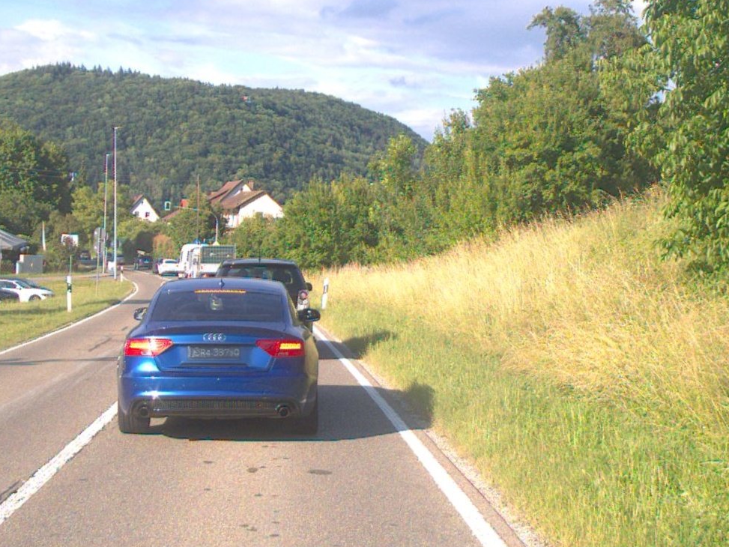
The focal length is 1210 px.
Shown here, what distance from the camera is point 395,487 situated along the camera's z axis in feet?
28.0

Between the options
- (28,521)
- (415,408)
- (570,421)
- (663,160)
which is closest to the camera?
(28,521)

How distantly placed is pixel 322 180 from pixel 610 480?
7228 centimetres

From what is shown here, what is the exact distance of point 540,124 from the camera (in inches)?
1831

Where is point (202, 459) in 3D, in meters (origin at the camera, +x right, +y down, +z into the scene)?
(-1.30, 1.42, 9.70)

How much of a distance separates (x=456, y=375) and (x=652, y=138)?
726 cm

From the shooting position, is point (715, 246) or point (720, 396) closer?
point (720, 396)

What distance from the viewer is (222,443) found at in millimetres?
10488

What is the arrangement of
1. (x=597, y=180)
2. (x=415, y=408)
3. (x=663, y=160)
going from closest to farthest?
(x=415, y=408) < (x=663, y=160) < (x=597, y=180)

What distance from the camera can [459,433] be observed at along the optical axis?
11136 mm

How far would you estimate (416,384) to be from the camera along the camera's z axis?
1453 cm

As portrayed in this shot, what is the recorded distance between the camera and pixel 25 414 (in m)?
12.2

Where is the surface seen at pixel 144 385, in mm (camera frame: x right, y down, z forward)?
(-1843, 900, 10146)

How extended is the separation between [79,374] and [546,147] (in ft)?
102

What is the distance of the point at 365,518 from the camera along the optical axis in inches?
295

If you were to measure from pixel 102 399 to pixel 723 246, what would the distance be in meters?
8.66

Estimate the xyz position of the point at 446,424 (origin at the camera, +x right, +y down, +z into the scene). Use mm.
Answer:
(795, 1386, 11659)

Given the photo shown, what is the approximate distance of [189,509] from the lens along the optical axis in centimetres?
763

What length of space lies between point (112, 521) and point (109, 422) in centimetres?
466

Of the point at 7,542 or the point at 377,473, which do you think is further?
the point at 377,473

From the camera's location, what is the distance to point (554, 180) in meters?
45.5

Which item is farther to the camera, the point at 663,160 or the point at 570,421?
the point at 663,160

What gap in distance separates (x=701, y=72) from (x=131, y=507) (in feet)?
40.1
